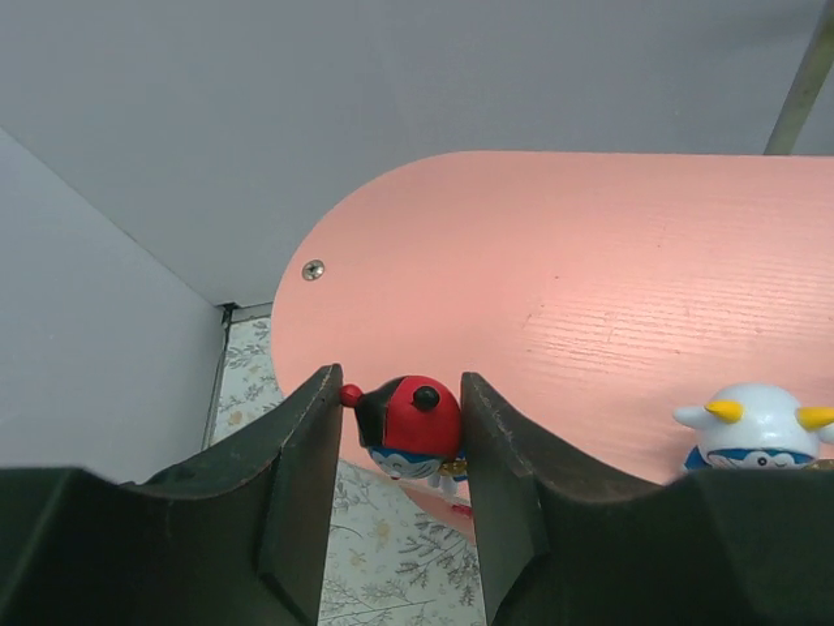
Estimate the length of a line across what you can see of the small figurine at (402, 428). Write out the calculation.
Actual size ≈ 2.7 cm
Opposite edges: (399, 377), (405, 478)
Size in pixels = √((405 − 399)² + (478 − 377)²) = 101 px
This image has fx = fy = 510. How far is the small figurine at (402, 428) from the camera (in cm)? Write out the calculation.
Distance from the camera = focal length × actual size ÷ size in pixels = 510 × 2.7 ÷ 101 = 13.6 cm
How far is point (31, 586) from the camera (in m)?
0.031
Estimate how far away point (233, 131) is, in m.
0.521
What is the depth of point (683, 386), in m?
0.187
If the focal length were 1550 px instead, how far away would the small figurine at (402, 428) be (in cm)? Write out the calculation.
Distance from the camera = focal length × actual size ÷ size in pixels = 1550 × 2.7 ÷ 101 = 41.4 cm
